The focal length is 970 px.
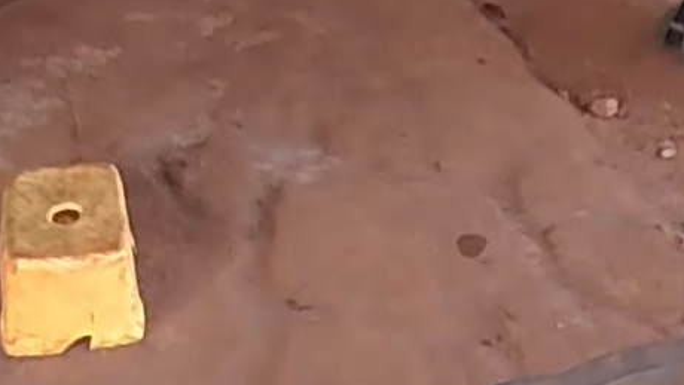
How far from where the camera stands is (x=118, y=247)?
1.45m

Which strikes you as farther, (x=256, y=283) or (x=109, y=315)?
(x=256, y=283)

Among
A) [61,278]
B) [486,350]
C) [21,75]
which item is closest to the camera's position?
[61,278]

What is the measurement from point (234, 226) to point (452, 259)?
1.296 feet

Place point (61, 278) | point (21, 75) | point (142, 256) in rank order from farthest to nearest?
point (21, 75)
point (142, 256)
point (61, 278)

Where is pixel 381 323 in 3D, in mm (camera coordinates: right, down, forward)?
(64, 213, 1581)

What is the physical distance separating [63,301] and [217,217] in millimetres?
395

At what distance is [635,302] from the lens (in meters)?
1.64

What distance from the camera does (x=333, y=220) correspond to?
178.6cm

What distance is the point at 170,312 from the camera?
1605 millimetres

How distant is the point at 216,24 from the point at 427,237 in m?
0.92

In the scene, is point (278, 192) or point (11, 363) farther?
point (278, 192)

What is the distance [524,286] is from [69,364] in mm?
742

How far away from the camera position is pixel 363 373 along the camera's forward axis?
1532 millimetres

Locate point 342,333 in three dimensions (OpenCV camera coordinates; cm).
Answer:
(0.1, 22.6, 155.9)

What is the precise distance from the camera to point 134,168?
6.142 feet

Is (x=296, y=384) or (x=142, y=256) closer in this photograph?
(x=296, y=384)

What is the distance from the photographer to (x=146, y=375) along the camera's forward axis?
1444 mm

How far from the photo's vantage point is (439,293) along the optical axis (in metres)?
1.65

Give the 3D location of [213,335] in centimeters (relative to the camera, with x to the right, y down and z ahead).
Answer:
(-20.1, 22.4, 153.3)

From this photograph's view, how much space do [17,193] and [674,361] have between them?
108.9cm

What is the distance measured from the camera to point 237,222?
5.757 feet

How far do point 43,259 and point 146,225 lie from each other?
0.39 meters
